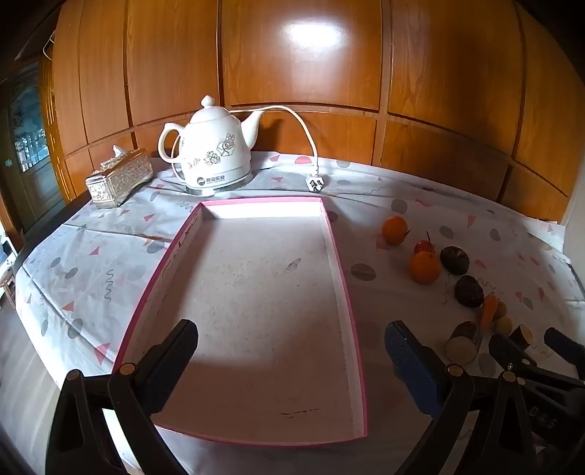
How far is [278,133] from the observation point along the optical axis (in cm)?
48.3

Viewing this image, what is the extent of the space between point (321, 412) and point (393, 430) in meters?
0.06

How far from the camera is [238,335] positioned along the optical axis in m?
0.19

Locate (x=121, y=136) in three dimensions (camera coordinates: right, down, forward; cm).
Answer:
(-61.2, -42.9, 55.2)

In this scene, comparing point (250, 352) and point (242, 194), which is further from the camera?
point (242, 194)

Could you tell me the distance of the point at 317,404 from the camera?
0.456 ft

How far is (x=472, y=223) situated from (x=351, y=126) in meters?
0.33

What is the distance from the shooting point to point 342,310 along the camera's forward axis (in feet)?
0.63

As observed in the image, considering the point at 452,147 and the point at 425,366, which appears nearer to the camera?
the point at 425,366

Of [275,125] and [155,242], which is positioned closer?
[155,242]

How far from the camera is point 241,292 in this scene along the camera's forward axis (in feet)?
0.73

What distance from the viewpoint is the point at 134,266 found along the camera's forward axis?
0.846 ft

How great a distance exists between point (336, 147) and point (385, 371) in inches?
18.57

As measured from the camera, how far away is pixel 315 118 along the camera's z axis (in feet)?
1.45

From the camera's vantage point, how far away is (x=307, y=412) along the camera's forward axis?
0.13 meters

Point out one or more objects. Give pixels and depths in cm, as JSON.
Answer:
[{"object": "silver tissue box", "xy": [119, 179], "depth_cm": 40.4}, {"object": "pink-rimmed shallow box", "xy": [344, 292], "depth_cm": 18.8}, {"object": "white electric kettle", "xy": [214, 154], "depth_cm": 36.7}]

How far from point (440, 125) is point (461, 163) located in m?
0.11

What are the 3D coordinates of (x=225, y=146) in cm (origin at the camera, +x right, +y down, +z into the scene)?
(-11.9, -19.9, 36.7)
